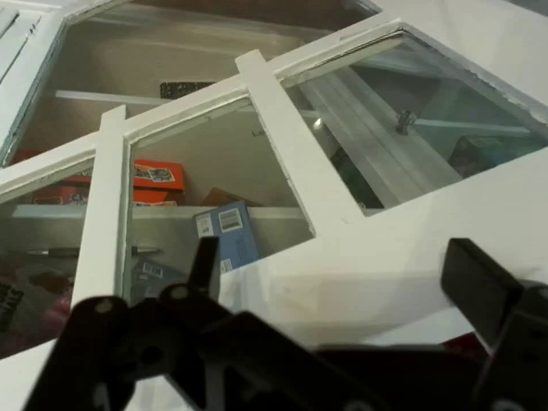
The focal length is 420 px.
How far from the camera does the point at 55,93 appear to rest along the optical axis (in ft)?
2.047

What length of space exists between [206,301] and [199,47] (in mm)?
887

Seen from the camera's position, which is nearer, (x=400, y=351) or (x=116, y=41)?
(x=400, y=351)

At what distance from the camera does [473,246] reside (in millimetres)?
151

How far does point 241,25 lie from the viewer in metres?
0.981

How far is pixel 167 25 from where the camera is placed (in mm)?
905

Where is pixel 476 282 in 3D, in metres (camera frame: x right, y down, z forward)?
(0.066, 0.025, 0.141)

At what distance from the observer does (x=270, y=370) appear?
0.080m

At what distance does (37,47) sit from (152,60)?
0.858 ft

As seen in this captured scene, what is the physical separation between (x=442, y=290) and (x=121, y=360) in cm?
11.9

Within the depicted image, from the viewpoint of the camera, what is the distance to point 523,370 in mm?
82

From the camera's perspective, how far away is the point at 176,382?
112 millimetres

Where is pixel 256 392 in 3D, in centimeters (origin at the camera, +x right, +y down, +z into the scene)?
(-0.3, 3.7, 8.2)

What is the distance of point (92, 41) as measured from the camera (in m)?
0.832

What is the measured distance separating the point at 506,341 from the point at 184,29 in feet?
3.125

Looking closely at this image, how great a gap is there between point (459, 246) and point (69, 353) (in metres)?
0.128

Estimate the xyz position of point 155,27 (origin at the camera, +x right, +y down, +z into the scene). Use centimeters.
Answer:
(-25.7, -38.5, 89.6)

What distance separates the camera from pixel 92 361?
8.6 centimetres

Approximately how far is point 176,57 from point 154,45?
0.165 ft
